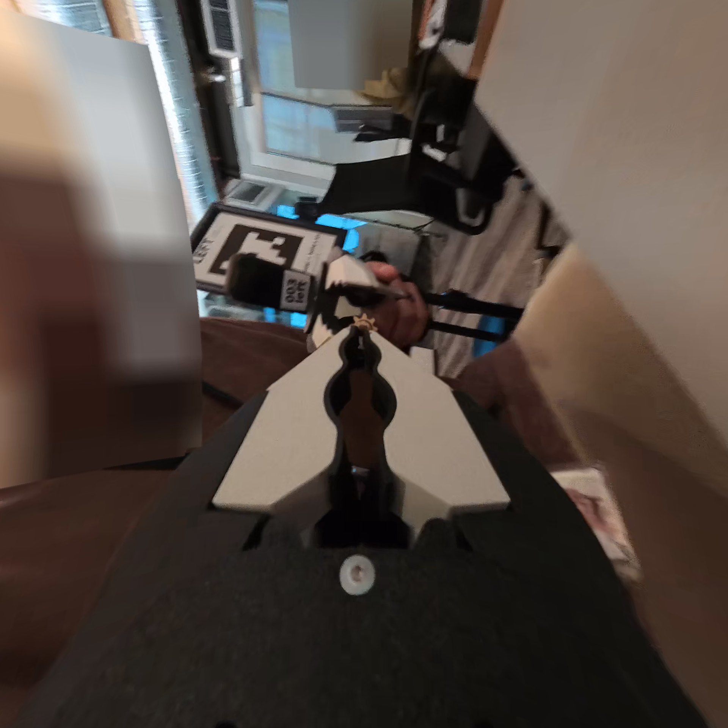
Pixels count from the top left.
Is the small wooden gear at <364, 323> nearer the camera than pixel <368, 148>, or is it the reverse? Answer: The small wooden gear at <364, 323>.
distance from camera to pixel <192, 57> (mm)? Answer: 3433 mm.
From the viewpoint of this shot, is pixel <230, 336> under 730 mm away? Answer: Yep.
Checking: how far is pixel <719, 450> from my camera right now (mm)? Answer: 146 mm.
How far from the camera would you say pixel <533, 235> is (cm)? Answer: 153.1 cm.
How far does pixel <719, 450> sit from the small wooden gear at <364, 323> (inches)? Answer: 7.1 in.
